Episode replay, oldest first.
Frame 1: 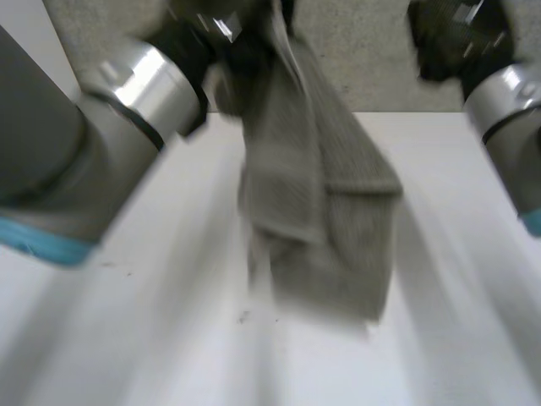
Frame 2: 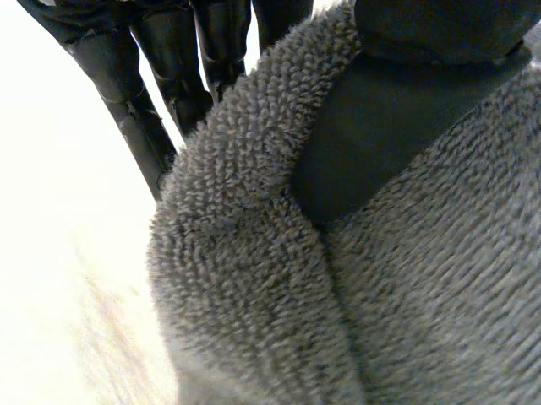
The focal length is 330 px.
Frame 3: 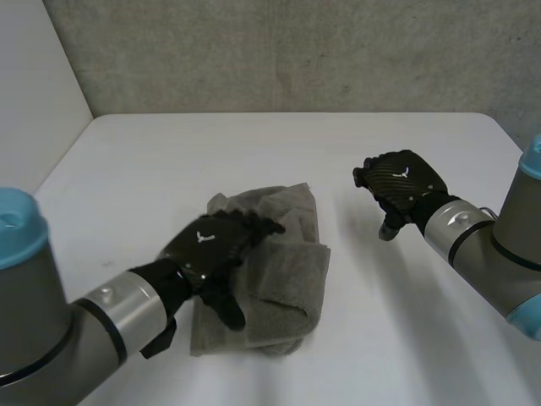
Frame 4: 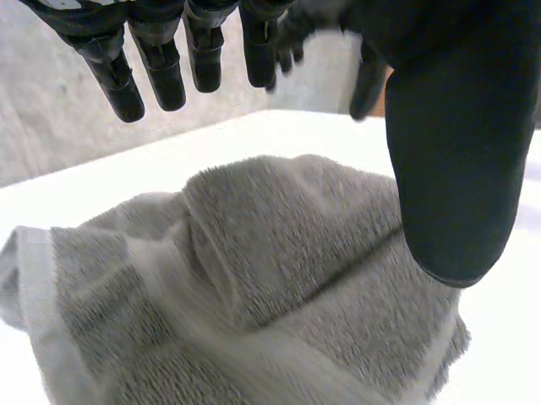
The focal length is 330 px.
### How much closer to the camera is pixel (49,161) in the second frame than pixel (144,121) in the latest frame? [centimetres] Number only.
16.8

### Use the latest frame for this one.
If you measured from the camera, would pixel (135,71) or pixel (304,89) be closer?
pixel (135,71)

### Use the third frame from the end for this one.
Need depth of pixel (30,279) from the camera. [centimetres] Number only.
53.1

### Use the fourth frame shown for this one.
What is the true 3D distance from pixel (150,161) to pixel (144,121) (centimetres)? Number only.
17.5

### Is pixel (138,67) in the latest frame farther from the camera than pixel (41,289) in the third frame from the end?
Yes

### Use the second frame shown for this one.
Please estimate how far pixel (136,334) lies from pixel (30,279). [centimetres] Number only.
19.2

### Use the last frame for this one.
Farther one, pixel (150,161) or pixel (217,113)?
pixel (217,113)

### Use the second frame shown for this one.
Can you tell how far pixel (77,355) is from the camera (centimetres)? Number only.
52.5

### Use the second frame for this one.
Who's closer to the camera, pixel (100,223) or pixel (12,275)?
pixel (12,275)

